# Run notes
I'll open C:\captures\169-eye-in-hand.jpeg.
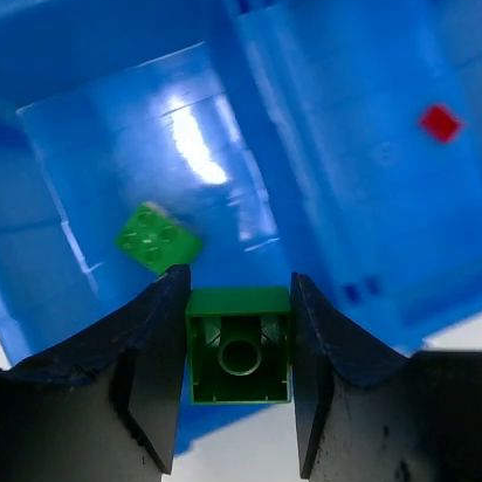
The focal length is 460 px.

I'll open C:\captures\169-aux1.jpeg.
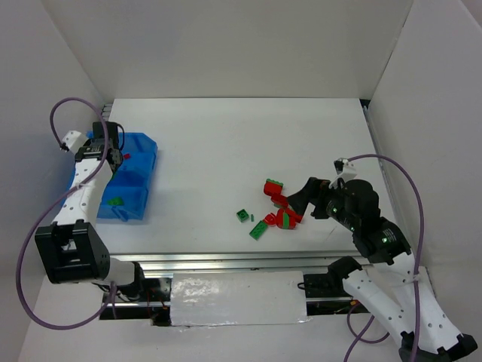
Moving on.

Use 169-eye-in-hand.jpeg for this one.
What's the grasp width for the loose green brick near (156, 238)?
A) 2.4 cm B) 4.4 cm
B)
